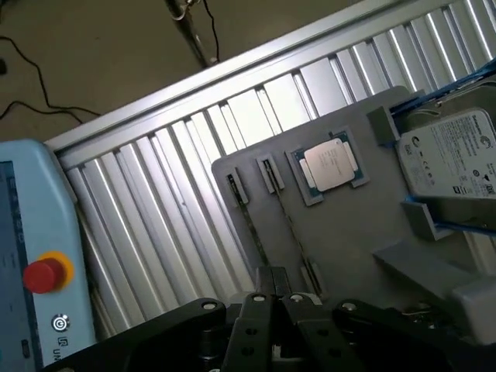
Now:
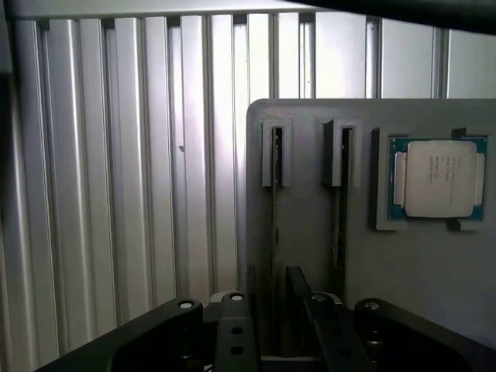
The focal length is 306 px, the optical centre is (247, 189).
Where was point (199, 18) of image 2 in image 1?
[165, 129]
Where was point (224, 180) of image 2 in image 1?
[214, 211]
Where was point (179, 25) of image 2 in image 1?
[156, 136]
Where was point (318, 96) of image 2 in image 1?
[247, 144]
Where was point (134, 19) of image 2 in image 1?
[130, 144]
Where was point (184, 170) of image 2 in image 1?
[190, 215]
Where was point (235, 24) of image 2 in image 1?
[186, 123]
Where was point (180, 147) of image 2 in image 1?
[182, 203]
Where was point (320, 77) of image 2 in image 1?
[244, 133]
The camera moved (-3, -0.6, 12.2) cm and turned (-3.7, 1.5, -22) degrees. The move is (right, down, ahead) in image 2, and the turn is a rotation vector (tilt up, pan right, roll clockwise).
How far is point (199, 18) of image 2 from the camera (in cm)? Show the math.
In image 1: (165, 129)
Lens distortion: small
Corrected for the turn = (165, 129) rotated by (3.7, -1.5, 22) degrees = (188, 79)
Disparity in y = 79 - 18 = 61 px
Pixels from centre = 79 - 189 = -110 px
Depth = (focal length × move down - pixels from centre × move ahead) / disparity = (306 × (-0.6) - (-110) × 12.2) / 61 = (-183.6 - (-1342)) / 61 = 1158.4 / 61 = 19.0 cm
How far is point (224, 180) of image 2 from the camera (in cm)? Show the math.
In image 1: (214, 211)
Lens distortion: small
Corrected for the turn = (214, 211) rotated by (3.7, -1.5, 22) degrees = (204, 176)
Disparity in x = 204 - 224 = -20 px
Pixels from centre = 204 - 247 = -43 px
Depth = (focal length × move right - pixels from centre × move ahead) / disparity = (306 × (-3) - (-43) × 12.2) / (-20) = (-918 - (-524.6)) / (-20) = -393.4 / (-20) = 19.7 cm
